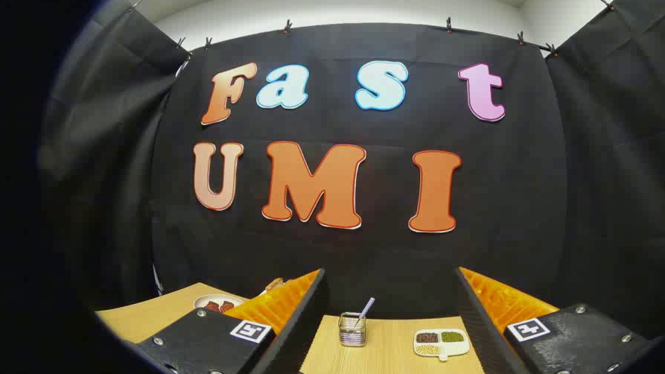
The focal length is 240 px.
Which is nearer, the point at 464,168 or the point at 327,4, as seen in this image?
the point at 464,168

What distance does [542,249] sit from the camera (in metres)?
0.609

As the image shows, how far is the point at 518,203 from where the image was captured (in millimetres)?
656

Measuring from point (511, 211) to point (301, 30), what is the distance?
1317 mm

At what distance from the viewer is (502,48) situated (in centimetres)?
73.2

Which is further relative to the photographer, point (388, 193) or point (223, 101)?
point (223, 101)

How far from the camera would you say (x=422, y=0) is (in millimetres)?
965

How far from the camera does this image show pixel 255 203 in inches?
34.76

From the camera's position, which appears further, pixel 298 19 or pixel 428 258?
pixel 298 19

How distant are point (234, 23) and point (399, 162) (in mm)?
1567

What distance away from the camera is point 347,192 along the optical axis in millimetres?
784

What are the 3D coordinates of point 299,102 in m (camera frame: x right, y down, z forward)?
(-0.139, -0.364, 0.886)

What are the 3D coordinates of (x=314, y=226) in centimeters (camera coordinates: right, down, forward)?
(-6.3, 15.2, 81.0)

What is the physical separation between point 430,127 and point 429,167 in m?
0.163

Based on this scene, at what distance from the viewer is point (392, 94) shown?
2.621 feet

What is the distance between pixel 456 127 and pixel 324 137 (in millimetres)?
461

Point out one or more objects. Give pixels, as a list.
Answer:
- worktop [387,372]

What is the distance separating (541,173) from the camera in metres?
0.641
